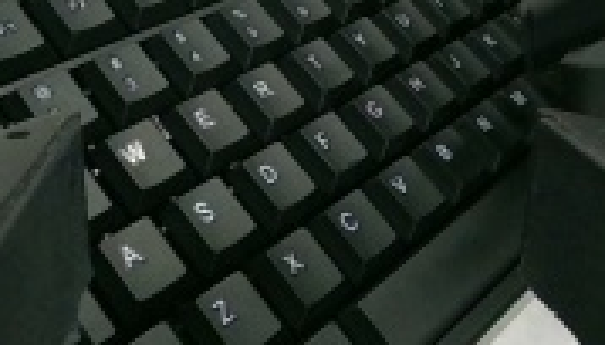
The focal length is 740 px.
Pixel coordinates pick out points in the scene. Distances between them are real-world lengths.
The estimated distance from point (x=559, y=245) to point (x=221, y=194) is 0.08 meters.
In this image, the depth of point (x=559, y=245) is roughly 0.09 meters.
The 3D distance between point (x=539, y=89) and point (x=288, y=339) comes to 0.11 meters.
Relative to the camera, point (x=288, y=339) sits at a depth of 0.15 meters.
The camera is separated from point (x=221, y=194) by 0.16 meters.
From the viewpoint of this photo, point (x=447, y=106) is 0.20 meters away.
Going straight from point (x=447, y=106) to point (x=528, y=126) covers 0.03 meters.
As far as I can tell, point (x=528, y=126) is 0.21 meters from the camera.
